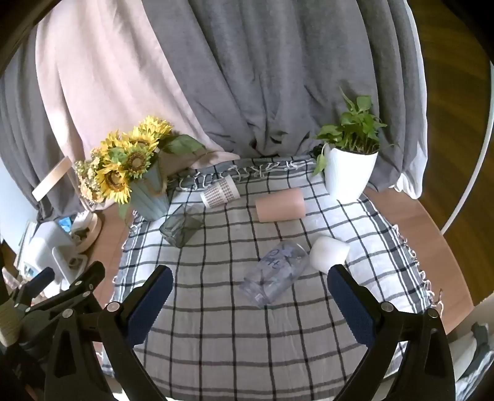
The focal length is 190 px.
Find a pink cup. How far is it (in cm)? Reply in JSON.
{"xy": [280, 204], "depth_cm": 41.0}
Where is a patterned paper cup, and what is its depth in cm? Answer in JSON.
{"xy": [221, 192], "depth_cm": 47.8}
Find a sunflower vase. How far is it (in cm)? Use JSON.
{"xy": [148, 191], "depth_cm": 43.4}
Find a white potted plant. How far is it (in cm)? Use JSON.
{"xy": [350, 173], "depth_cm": 38.7}
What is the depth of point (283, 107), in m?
0.412
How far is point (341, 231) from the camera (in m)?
0.398
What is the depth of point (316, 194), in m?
0.496
